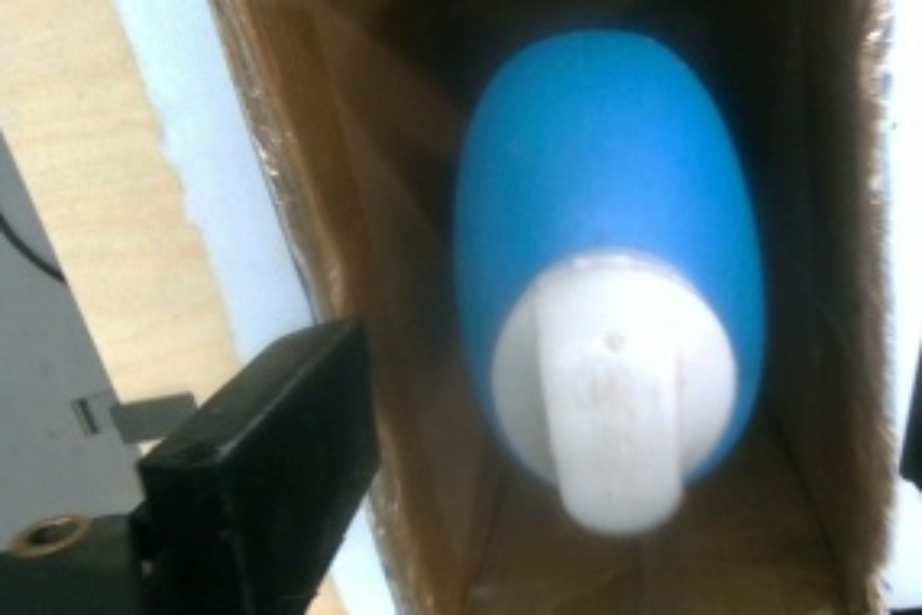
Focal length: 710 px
* **depth reading for the blue bottle:** 8.7 centimetres
* **the white cap grasp width:** 3.2 centimetres
